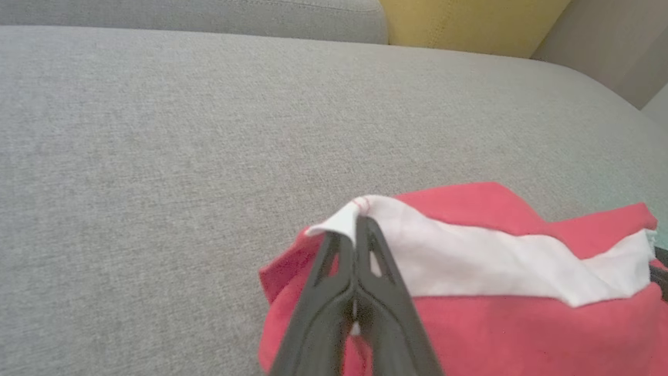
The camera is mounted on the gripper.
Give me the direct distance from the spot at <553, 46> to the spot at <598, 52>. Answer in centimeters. 8.7 centimeters
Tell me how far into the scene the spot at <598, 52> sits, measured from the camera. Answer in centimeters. 66.9 centimeters
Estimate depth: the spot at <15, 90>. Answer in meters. 0.210 meters
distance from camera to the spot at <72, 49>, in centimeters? 25.4 centimeters
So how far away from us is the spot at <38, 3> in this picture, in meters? 0.383 meters
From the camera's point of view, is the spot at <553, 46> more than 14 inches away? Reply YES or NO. YES
